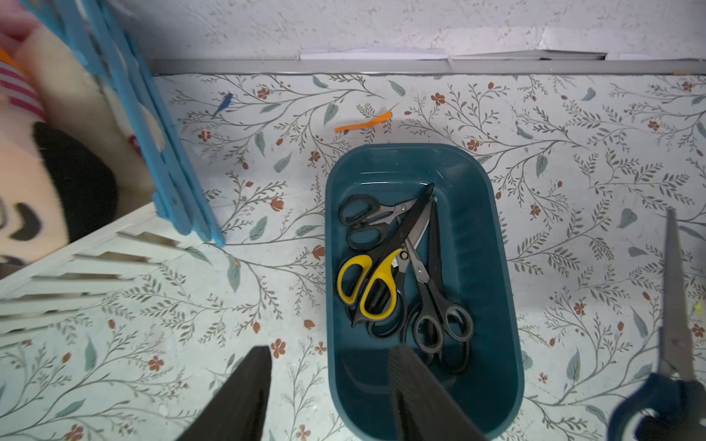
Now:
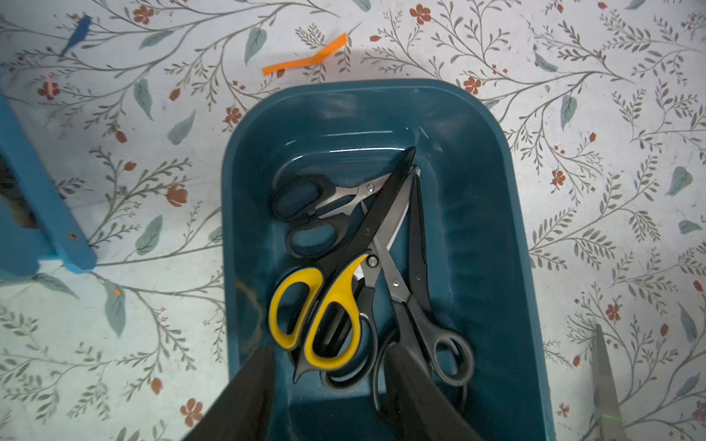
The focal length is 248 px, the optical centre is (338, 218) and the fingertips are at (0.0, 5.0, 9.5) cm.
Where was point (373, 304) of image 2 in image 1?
[404, 284]
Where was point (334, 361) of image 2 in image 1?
[378, 316]
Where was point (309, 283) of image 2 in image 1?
[363, 265]
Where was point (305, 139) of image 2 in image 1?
[363, 174]
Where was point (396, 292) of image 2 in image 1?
[420, 276]
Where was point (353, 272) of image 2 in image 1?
[391, 261]
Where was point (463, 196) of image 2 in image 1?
[465, 216]
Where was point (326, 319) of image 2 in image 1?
[373, 289]
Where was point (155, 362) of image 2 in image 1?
[257, 312]
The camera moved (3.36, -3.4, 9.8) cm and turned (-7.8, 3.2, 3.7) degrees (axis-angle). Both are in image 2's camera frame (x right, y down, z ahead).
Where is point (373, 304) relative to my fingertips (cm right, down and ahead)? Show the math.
Match in image 1: (404, 284)
Lens distortion: small
Without the rotation = (404, 284) rotated by (7.8, -3.2, -3.7) degrees = (391, 245)
Parallax in y = 245 - 304 = -59 px
Pixels from centre = 245 - 218 = 27 px
Depth = (focal length * move down - pixels from centre * move ahead) / parallax = (248 * (-3.4) - 27 * 9.8) / (-59) = (-843.2 - 264.6) / (-59) = -1107.8 / (-59) = 18.8 cm
Right of the camera ≈ 2.7 cm
Down from the camera ≈ 6.2 cm
Offset = (right, down, depth) - fingertips = (2.7, 6.2, 18.8) - (0.0, 5.0, 9.5) = (2.7, 1.2, 9.3) cm
Is that point where the fingertips would close? no
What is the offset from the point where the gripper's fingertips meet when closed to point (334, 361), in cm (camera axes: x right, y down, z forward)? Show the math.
Match in image 1: (378, 316)
Lens distortion: small
Without the rotation = (378, 316) rotated by (7.8, -3.2, -3.7) degrees = (367, 276)
Parallax in y = 276 - 361 = -85 px
Pixels from centre = 276 - 218 = 58 px
Depth = (focal length * move down - pixels from centre * move ahead) / parallax = (248 * (-3.4) - 58 * 9.8) / (-85) = (-843.2 - 568.4) / (-85) = -1411.6 / (-85) = 16.6 cm
Right of the camera ≈ -0.3 cm
Down from the camera ≈ 9.0 cm
Offset = (right, down, depth) - fingertips = (-0.3, 9.0, 16.6) - (0.0, 5.0, 9.5) = (-0.3, 4.0, 7.1) cm
Is that point where the fingertips would close? no
